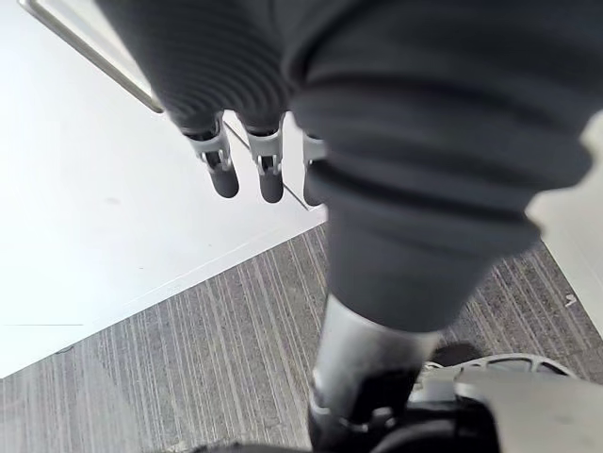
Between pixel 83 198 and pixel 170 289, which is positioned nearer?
pixel 83 198

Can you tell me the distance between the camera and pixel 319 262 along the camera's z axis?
2.023 ft

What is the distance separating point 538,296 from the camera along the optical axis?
0.544m

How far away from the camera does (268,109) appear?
0.315 feet

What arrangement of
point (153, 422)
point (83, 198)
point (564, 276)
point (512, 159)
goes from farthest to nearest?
point (153, 422)
point (564, 276)
point (83, 198)
point (512, 159)

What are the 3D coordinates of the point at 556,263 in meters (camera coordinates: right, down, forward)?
(0.456, 0.055, 0.539)

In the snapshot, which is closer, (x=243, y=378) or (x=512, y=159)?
(x=512, y=159)

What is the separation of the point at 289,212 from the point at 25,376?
38.03 inches

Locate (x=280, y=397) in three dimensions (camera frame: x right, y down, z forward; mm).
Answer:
(-67, 333, 582)

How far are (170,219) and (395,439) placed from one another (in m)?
0.500

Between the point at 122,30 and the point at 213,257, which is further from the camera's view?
the point at 213,257

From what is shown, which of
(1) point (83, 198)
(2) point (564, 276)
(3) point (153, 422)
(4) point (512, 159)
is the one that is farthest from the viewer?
(3) point (153, 422)

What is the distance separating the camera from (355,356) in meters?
0.063

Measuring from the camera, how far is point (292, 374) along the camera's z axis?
1.917 feet

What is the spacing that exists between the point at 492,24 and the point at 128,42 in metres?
0.082

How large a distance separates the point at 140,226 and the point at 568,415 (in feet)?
1.789

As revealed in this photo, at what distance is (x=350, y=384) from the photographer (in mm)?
68

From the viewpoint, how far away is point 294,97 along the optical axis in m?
0.062

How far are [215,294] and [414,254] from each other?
0.687 meters

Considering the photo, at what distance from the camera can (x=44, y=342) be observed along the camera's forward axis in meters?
0.749

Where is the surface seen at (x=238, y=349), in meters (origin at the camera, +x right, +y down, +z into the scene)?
(-0.164, 0.254, 0.630)

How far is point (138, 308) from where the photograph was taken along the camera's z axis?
2.427 feet

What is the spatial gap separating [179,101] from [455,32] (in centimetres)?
8.6
